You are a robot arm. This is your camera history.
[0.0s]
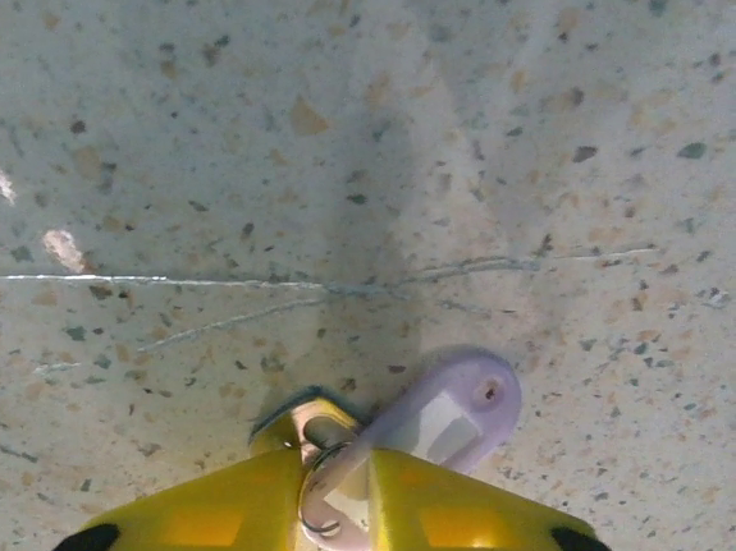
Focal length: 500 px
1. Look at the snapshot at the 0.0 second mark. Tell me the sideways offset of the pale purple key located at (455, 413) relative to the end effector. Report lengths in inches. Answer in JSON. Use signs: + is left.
{"left_in": -0.9}
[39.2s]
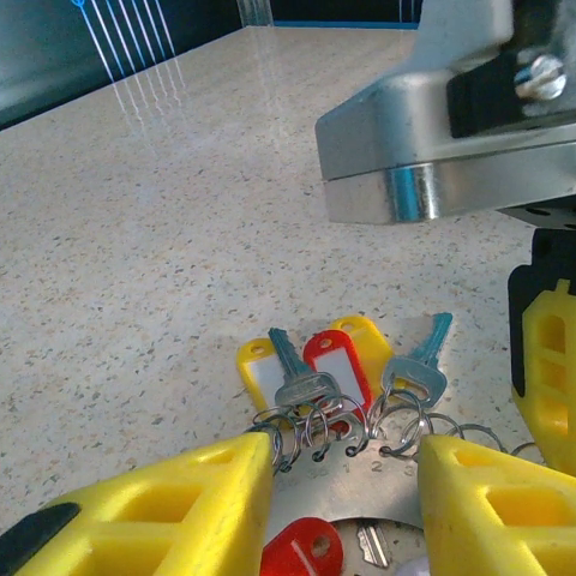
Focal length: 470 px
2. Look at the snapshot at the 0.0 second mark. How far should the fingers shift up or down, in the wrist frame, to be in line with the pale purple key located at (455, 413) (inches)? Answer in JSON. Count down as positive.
{"down_in": -0.4}
